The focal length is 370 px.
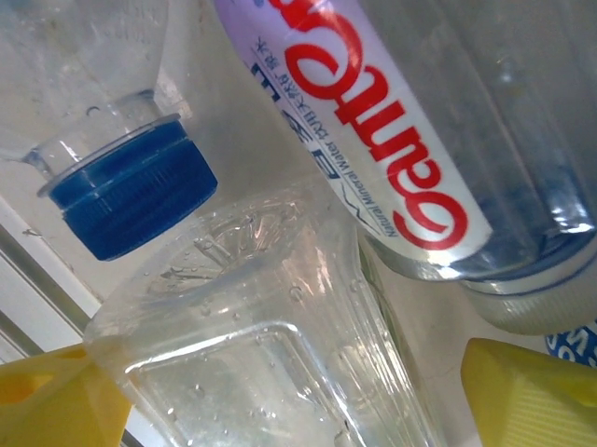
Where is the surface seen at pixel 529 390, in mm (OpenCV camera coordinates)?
(44, 32, 69)

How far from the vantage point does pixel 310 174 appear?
0.108 meters

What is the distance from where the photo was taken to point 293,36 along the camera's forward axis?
2.04 inches

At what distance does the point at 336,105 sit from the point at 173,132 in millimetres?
37

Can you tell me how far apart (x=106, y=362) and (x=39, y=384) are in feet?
0.040

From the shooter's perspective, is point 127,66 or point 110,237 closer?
point 110,237

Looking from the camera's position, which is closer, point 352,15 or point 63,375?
point 352,15

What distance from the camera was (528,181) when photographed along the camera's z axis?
6.2 centimetres

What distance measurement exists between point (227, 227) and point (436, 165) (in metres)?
0.072

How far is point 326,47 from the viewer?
2.02 inches

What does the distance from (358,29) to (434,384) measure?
0.130 meters

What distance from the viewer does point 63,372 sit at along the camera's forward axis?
0.071m

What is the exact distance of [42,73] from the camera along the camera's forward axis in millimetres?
102

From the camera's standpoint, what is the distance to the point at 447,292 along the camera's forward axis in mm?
120

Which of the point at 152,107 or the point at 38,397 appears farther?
the point at 152,107

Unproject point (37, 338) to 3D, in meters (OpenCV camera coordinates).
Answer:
(-0.102, 0.045, 0.143)

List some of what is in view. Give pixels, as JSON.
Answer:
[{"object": "clear crushed bottle", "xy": [253, 307]}]

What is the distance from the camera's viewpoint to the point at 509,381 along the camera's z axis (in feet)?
0.246
